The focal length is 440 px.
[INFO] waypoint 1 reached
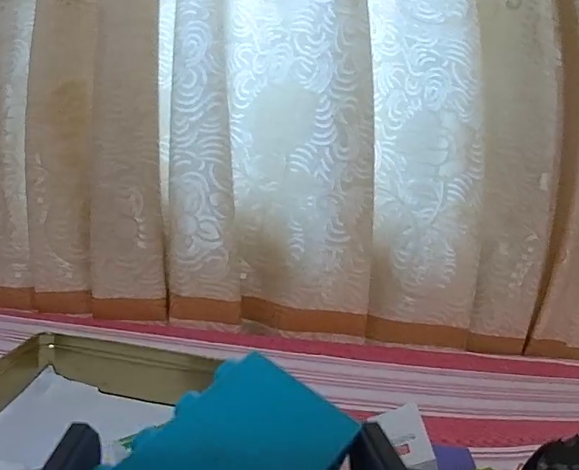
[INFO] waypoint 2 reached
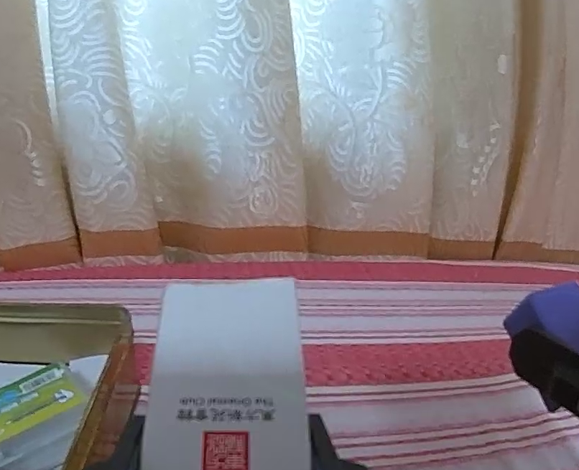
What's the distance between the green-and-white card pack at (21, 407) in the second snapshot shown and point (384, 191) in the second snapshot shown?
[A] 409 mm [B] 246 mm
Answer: [A]
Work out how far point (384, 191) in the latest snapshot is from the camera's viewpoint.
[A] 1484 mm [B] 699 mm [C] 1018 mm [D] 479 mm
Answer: [D]
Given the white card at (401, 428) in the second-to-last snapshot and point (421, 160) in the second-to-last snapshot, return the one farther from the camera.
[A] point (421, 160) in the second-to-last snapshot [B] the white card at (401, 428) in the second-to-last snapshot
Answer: [A]
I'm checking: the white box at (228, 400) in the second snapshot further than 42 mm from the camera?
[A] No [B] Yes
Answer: [B]
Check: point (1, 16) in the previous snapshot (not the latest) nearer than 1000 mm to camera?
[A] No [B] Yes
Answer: [B]
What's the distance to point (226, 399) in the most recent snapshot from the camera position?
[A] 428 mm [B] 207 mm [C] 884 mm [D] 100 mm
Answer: [D]
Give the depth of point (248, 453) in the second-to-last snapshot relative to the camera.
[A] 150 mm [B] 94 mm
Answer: [B]
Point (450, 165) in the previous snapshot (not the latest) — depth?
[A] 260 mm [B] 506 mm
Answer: [B]
